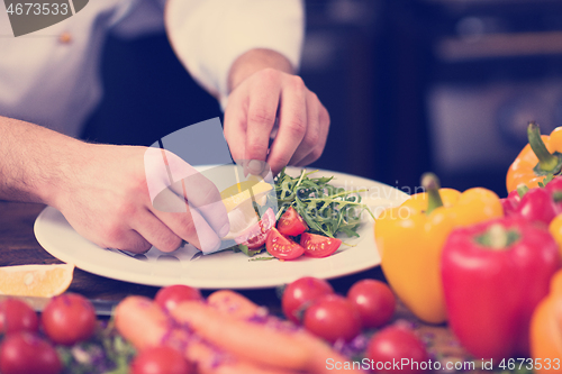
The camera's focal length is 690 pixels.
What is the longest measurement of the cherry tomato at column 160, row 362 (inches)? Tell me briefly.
1.3 inches, roughly.
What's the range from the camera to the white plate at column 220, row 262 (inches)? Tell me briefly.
23.5 inches, roughly.
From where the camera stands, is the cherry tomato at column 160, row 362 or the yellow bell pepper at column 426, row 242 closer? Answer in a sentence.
It's the cherry tomato.
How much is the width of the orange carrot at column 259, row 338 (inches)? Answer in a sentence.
I'd put it at 1.0 inches.
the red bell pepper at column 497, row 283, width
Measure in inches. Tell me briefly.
Maybe 3.5 inches.
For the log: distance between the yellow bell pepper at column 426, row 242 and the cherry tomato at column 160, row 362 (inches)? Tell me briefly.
Just about 7.8 inches.
